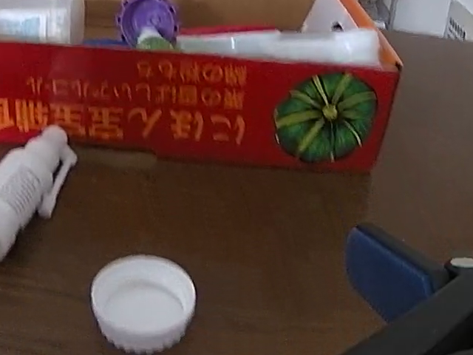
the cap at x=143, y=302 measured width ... 4 cm
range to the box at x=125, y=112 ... 31 cm
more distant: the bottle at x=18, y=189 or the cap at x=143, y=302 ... The bottle
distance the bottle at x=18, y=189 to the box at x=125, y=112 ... 8 cm
